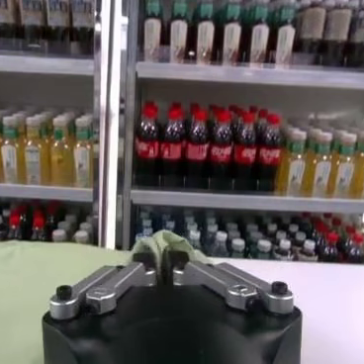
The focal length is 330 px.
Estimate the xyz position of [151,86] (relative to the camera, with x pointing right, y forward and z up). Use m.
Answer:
(-0.113, 1.199, 0.349)

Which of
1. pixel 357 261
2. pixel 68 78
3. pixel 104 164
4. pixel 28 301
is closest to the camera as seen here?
pixel 28 301

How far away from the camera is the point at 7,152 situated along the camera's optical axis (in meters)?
0.906

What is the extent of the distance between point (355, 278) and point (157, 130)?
64.5cm

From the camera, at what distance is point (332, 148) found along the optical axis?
98.9 centimetres

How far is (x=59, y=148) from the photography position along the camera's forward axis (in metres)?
0.921

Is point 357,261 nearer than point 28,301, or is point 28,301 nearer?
point 28,301

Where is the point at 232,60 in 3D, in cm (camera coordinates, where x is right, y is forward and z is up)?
(13.6, 93.0, 33.9)

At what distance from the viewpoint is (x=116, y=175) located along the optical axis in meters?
0.828

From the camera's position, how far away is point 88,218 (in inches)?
43.14

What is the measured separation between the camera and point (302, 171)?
977 millimetres

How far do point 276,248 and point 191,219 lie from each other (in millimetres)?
280

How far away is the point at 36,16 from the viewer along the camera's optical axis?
869 mm

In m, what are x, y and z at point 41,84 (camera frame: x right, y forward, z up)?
(-0.523, 1.181, 0.363)

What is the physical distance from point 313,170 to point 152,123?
48.0 centimetres

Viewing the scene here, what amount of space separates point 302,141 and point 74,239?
0.737 m

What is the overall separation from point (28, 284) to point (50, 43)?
0.771 meters

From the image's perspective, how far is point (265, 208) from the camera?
97.0cm

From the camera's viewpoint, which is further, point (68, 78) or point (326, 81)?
point (68, 78)

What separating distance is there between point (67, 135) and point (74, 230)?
0.313 meters

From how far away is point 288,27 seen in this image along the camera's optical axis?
2.986 ft

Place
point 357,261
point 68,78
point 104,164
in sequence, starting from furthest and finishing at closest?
point 68,78, point 357,261, point 104,164

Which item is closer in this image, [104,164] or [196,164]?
[104,164]
